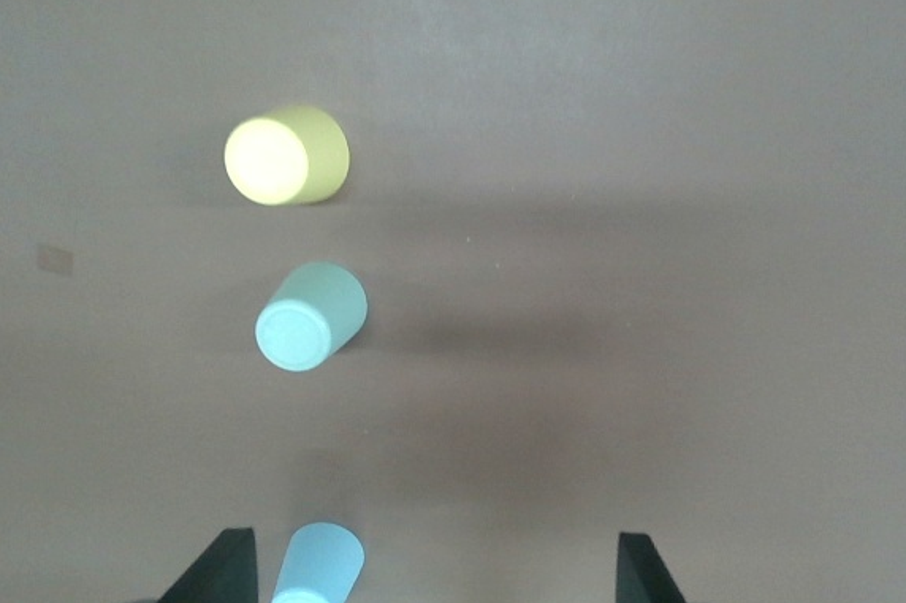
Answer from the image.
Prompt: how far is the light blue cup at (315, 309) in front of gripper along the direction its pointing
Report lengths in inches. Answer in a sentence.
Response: Along the gripper's pointing direction, the light blue cup at (315, 309) lies ahead of the fingertips by 11.3 in.

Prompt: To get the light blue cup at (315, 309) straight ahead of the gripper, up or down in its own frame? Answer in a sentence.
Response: In the tool frame, pointing straight at the light blue cup at (315, 309) requires the gripper to move up.

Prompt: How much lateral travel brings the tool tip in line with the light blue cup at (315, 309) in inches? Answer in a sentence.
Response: The horizontal offset in the image from the tool tip to the light blue cup at (315, 309) is 4.3 in to the left.

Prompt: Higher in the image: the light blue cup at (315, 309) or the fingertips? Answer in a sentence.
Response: In the image, the light blue cup at (315, 309) appears higher than the fingertips.

